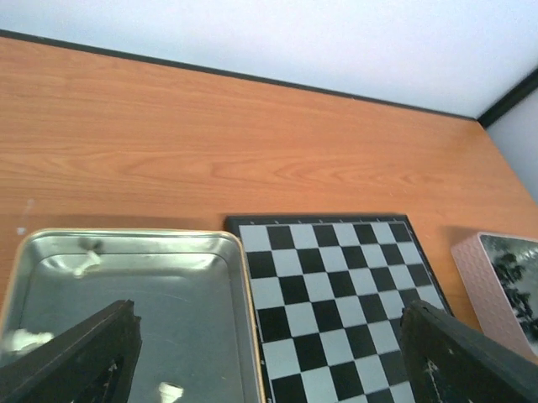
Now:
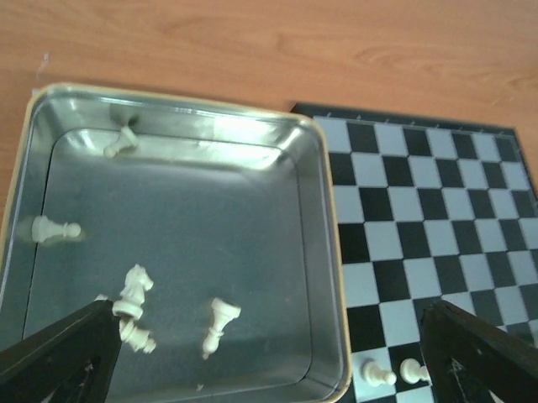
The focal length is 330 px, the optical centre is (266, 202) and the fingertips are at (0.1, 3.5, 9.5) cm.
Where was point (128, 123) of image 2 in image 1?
[93, 248]
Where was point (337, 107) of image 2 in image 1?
[259, 215]
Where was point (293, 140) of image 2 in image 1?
[222, 246]
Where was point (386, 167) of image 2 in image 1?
[301, 258]
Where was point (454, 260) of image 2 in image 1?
[363, 329]
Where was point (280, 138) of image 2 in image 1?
[212, 246]
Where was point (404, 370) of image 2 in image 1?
out of view
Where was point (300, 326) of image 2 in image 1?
[235, 398]
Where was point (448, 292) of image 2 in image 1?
[360, 356]
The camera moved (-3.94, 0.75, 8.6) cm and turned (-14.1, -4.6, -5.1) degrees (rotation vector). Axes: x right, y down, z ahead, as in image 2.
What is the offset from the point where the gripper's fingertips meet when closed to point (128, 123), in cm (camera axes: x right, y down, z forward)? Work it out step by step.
In image 1: (93, 248)
Lens distortion: small
Corrected for the turn = (93, 248) rotated by (14.1, 4.6, 5.1) degrees = (126, 152)
Disparity in y = 152 - 123 = 29 px
Pixels from centre = 152 - 202 = -50 px
Depth = (focal length * move down - pixels from centre * move ahead) / disparity = (330 * 0.75 - (-50) * 8.6) / 29 = (247.5 - (-430)) / 29 = 677.5 / 29 = 23.4 cm
Right of the camera = (x - centre x) * depth / focal length = (128 - 266) * 23.4 / 330 = -9.8 cm
Down from the camera = (y - centre y) * depth / focal length = (123 - 202) * 23.4 / 330 = -5.6 cm
From the fingertips = (right, down, depth) - fingertips = (-9.8, -5.6, 23.4) - (0.1, 3.5, 9.5) = (-9.9, -9.1, 13.9) cm
Between the fingers? no
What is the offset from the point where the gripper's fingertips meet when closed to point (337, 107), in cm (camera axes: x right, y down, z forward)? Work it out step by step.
In image 1: (259, 215)
Lens distortion: small
Corrected for the turn = (259, 215) rotated by (14.1, 4.6, 5.1) degrees = (288, 133)
Disparity in x = 288 - 337 = -49 px
Pixels from centre = 288 - 266 = 22 px
Depth = (focal length * move right - pixels from centre * move ahead) / disparity = (330 * (-3.94) - 22 * 8.6) / (-49) = (-1300.2 - 189.2) / (-49) = -1489.4 / (-49) = 30.4 cm
Right of the camera = (x - centre x) * depth / focal length = (337 - 266) * 30.4 / 330 = 6.5 cm
Down from the camera = (y - centre y) * depth / focal length = (107 - 202) * 30.4 / 330 = -8.8 cm
From the fingertips = (right, down, depth) - fingertips = (6.5, -8.8, 30.4) - (0.1, 3.5, 9.5) = (6.4, -12.3, 20.9) cm
Between the fingers? no
